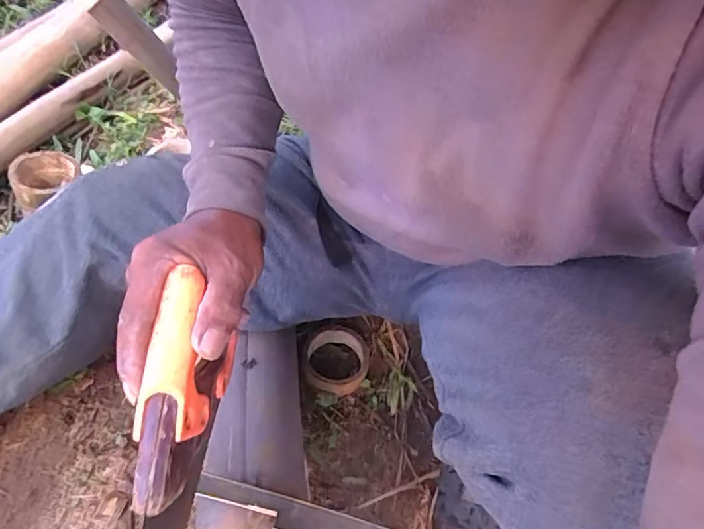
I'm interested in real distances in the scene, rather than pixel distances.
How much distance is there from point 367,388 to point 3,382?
15.07 inches

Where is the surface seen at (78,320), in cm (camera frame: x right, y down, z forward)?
(-27.6, 5.7, 50.6)

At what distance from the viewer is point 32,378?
0.508 metres

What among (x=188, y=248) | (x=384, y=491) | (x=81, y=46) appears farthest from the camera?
(x=81, y=46)

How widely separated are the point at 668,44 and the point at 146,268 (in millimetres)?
280

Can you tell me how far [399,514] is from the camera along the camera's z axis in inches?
21.16

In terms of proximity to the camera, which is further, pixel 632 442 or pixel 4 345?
pixel 4 345

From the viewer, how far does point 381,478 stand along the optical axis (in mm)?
556

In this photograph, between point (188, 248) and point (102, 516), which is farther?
point (102, 516)

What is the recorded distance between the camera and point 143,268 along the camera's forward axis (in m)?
0.304

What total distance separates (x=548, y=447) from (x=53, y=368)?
51.3 cm

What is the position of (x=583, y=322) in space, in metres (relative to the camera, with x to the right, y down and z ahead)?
(0.095, 0.024, 0.201)

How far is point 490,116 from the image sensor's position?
0.194 m

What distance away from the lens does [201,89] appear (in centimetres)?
39.3

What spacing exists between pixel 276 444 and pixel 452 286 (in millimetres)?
243

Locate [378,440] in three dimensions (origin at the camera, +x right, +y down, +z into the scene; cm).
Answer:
(3.2, 20.7, 57.9)

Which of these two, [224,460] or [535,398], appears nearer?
[535,398]

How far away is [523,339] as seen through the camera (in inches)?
8.51

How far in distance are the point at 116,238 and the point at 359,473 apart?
0.361 meters

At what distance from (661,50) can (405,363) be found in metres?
0.536

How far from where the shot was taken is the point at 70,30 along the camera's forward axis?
0.961 metres

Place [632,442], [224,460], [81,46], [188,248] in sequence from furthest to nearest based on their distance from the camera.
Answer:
[81,46] → [224,460] → [188,248] → [632,442]

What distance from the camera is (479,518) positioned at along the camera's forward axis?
1.579 feet
